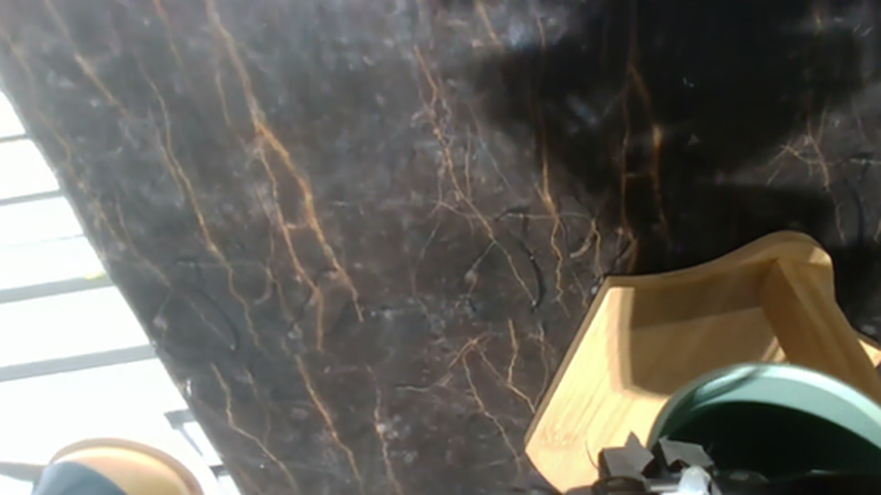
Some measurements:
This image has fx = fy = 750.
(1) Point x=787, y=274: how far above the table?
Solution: 17 millimeters
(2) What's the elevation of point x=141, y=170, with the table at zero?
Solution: 0 millimeters
